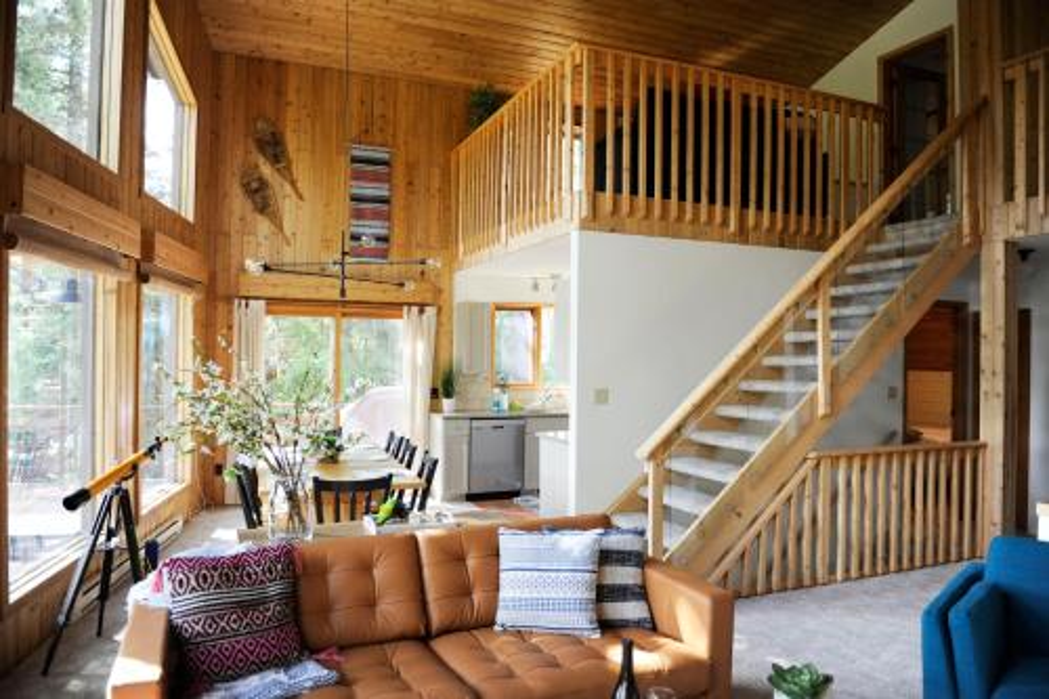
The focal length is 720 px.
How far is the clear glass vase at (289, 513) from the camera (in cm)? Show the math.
Opposite edges: (292, 481), (291, 539)
Physical size ≈ 26.4 cm
Apparent size = √((292 − 291)² + (539 − 481)²) = 58 px
Depth = focal length × physical size / apparent size = 720 × 26.4 / 58 = 327.7 cm
